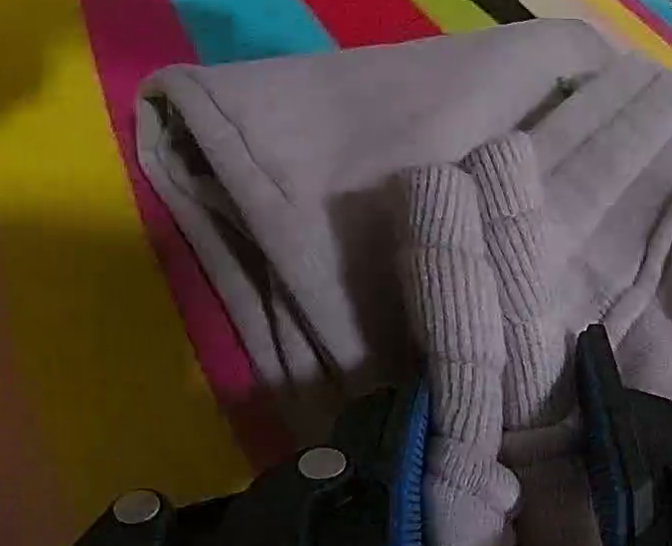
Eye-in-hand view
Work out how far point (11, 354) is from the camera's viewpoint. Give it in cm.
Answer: 14.0 cm
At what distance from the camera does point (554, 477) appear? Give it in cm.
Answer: 10.0 cm
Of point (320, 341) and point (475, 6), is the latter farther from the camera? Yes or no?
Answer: Yes
